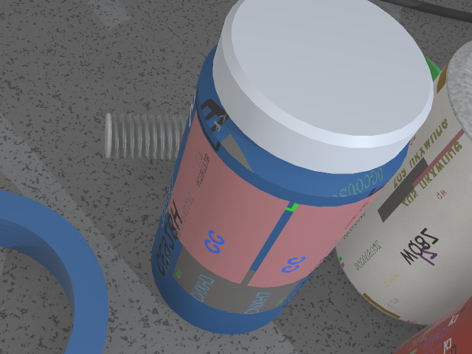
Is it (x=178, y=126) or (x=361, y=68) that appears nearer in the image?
(x=361, y=68)

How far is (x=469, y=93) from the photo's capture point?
18.9cm

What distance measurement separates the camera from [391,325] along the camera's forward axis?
0.859 feet

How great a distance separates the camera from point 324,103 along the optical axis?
141 millimetres

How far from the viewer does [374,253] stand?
0.243 metres

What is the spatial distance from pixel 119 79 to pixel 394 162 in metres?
0.181

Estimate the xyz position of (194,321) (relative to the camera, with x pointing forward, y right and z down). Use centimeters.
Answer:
(23.1, -1.6, 5.6)

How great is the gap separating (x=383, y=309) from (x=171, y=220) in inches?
4.38

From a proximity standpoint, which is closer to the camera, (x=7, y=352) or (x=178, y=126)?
(x=7, y=352)

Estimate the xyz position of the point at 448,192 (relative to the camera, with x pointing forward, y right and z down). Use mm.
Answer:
(199, 71, 5)

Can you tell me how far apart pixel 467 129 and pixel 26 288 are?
172mm

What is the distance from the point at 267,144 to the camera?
14.4cm

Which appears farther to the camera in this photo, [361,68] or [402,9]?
[402,9]

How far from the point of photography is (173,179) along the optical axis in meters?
0.195

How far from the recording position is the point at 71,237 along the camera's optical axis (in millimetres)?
223

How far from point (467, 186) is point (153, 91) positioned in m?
0.168

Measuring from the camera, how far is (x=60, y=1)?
0.323 metres
